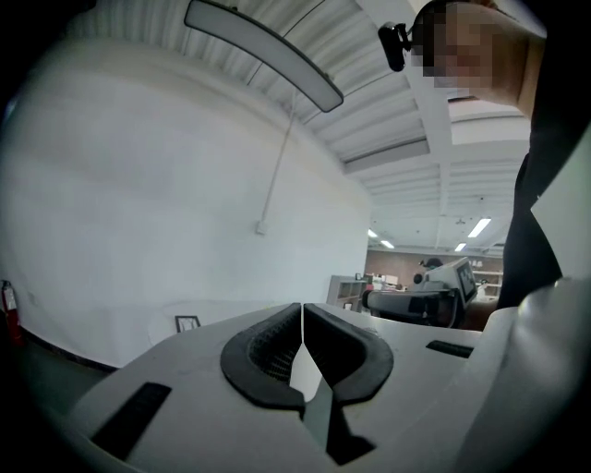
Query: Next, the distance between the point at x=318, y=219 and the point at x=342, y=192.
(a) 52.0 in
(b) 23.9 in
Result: (b)
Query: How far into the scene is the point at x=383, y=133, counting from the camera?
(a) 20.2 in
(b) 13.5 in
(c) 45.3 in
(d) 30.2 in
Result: (c)
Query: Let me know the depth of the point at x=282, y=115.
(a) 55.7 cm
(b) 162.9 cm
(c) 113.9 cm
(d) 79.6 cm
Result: (c)
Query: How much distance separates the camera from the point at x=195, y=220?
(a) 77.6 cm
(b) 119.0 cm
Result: (a)
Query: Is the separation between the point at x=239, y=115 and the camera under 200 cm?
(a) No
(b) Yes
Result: (b)
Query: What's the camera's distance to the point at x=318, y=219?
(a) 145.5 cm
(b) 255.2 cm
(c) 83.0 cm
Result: (a)
